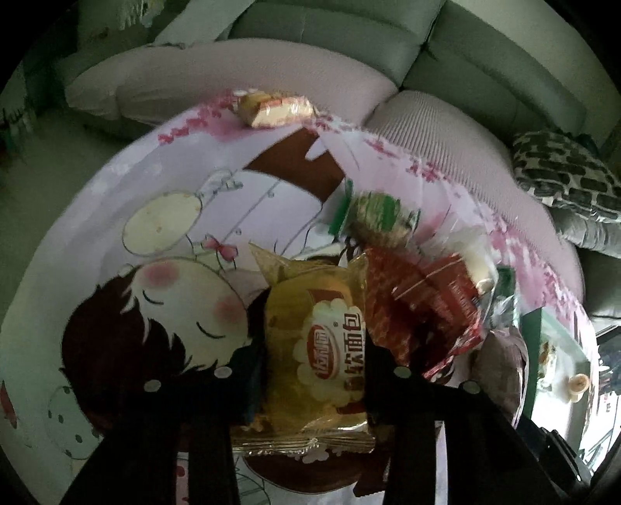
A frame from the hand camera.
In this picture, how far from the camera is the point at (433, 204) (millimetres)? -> It's about 243 millimetres away.
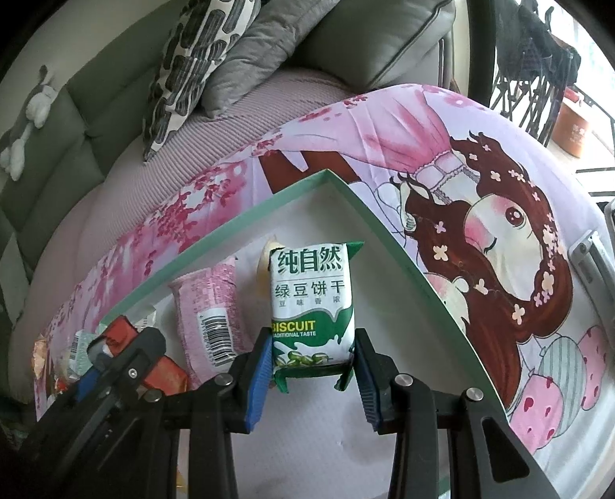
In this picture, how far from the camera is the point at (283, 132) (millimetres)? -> It's about 291 millimetres away.
